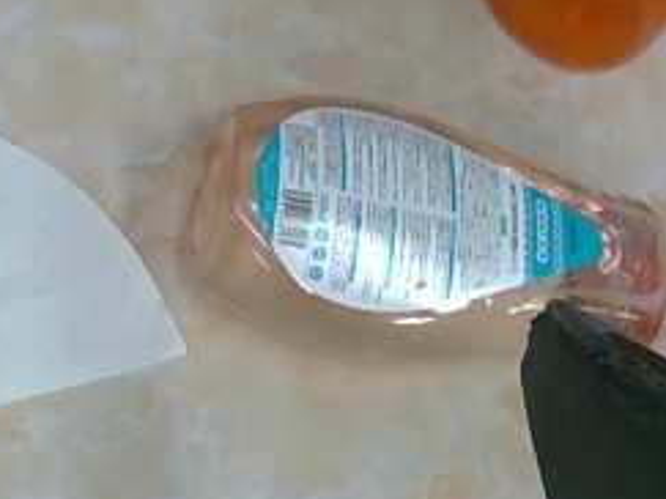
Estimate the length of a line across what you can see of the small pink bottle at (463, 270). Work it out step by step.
Actual span ≈ 7.3 cm
Opposite edges: (445, 351), (492, 145)
Apparent span = √((492 − 445)² + (351 − 145)²) = 211 px
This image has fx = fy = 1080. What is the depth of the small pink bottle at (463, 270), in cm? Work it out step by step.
Distance = focal length × actual span / apparent span = 1080 × 7.3 / 211 = 37.4 cm
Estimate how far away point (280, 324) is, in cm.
35.0
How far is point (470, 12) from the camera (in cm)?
45.5
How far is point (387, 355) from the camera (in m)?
0.354
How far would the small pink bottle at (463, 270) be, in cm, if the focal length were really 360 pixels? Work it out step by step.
Distance = focal length × actual span / apparent span = 360 × 7.3 / 211 = 12.5 cm
